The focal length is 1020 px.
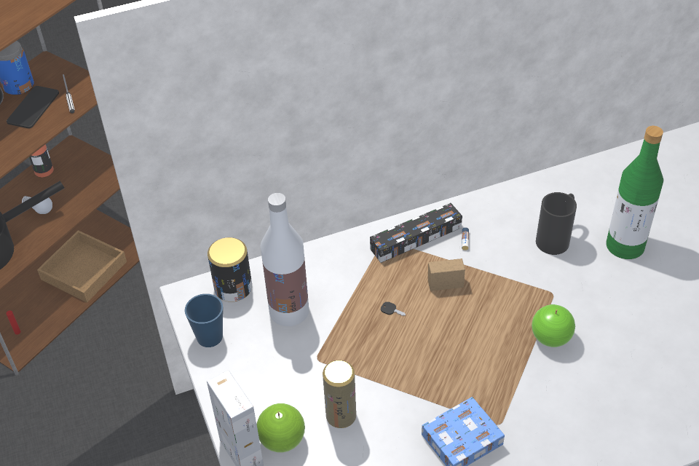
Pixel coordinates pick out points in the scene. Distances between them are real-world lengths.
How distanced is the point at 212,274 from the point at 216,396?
374 millimetres

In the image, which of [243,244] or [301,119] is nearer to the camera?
[243,244]

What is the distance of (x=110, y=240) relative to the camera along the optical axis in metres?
3.063

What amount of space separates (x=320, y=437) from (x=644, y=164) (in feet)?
2.500

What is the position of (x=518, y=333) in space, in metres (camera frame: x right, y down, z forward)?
(0.314, 0.186, 1.890)

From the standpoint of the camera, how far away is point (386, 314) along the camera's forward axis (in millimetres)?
1929

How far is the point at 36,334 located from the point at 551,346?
1.579 metres

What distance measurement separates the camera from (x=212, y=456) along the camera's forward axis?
2.556 m

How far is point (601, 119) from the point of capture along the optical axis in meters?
2.562

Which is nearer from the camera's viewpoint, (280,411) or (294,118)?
(280,411)

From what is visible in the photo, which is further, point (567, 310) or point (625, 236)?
point (625, 236)

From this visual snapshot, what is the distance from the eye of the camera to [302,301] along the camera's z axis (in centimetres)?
188.5

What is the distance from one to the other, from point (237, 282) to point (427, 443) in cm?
47.0

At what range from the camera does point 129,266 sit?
298.9 centimetres

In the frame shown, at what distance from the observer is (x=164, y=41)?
192.0 cm

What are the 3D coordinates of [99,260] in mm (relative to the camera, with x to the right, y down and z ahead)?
(-737, 80, 3006)

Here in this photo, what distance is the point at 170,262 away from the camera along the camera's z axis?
233.5 centimetres
